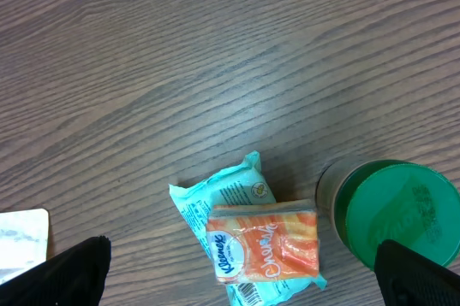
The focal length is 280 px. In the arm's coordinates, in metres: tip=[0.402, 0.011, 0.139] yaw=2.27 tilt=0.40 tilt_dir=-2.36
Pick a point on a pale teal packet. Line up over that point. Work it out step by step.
Pale teal packet: at (235, 186)
Going straight down, the gripper lands at: (250, 193)
Error right in the image: about -0.010 m
Error up in the image: about 0.005 m
Image right, in the arm's axes = (cos(yaw), sin(yaw)) = (cos(2.27), sin(2.27)) = (-0.644, 0.765)
Image up, in the arm's axes = (-sin(yaw), cos(yaw)) = (-0.765, -0.644)
Move = error right * image right + error up * image up = -0.010 * (-0.644, 0.765) + 0.005 * (-0.765, -0.644) = (0.003, -0.011) m
Target = tip + move = (0.402, 0.011) + (0.003, -0.011) = (0.405, 0.000) m
Distance to move = sqrt(0.003^2 + (-0.011)^2) = 0.011 m
Lined up before moving (within 0.02 m)? 0.011 < 0.02, so yes
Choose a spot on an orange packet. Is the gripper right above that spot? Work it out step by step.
Orange packet: at (260, 234)
Going straight down, the gripper lands at: (250, 193)
Error right in the image: about 0.008 m
Error up in the image: about -0.023 m
Image right, in the arm's axes = (cos(yaw), sin(yaw)) = (cos(2.27), sin(2.27)) = (-0.644, 0.765)
Image up, in the arm's axes = (-sin(yaw), cos(yaw)) = (-0.765, -0.644)
Move = error right * image right + error up * image up = 0.008 * (-0.644, 0.765) + (-0.023) * (-0.765, -0.644) = (0.012, 0.021) m
Target = tip + move = (0.402, 0.011) + (0.012, 0.021) = (0.414, 0.032) m
Distance to move = sqrt(0.012^2 + 0.021^2) = 0.024 m
Lined up (within 0.02 m)? 0.024 >= 0.02, so no
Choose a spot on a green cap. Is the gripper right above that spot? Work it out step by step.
Green cap: at (405, 207)
Going straight down, the gripper lands at: (250, 193)
Error right in the image: about 0.087 m
Error up in the image: about 0.004 m
Image right, in the arm's axes = (cos(yaw), sin(yaw)) = (cos(2.27), sin(2.27)) = (-0.644, 0.765)
Image up, in the arm's axes = (-sin(yaw), cos(yaw)) = (-0.765, -0.644)
Move = error right * image right + error up * image up = 0.087 * (-0.644, 0.765) + 0.004 * (-0.765, -0.644) = (-0.059, 0.064) m
Target = tip + move = (0.402, 0.011) + (-0.059, 0.064) = (0.343, 0.075) m
Distance to move = sqrt((-0.059)^2 + 0.064^2) = 0.087 m
Lined up (within 0.02 m)? 0.087 >= 0.02, so no
